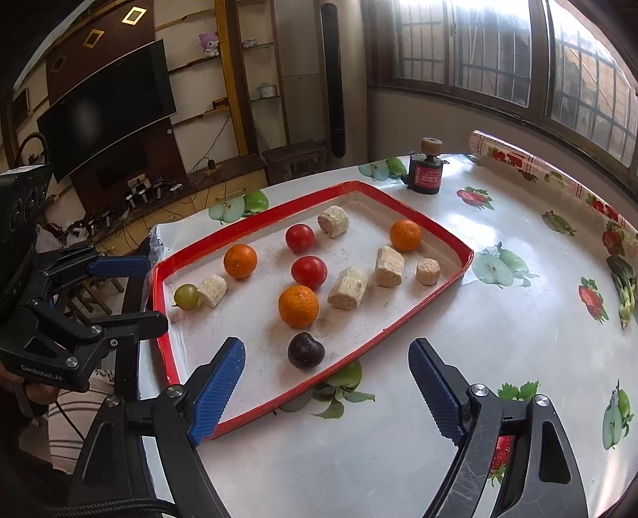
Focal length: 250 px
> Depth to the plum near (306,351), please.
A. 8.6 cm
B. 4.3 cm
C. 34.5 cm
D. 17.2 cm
D
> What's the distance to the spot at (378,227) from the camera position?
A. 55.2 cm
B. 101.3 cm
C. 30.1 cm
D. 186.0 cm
C
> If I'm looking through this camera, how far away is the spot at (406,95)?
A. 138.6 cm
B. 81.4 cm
A
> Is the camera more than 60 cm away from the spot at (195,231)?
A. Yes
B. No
B
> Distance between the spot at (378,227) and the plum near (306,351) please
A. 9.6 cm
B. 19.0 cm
B
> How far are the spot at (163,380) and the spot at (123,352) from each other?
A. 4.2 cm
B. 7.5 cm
B
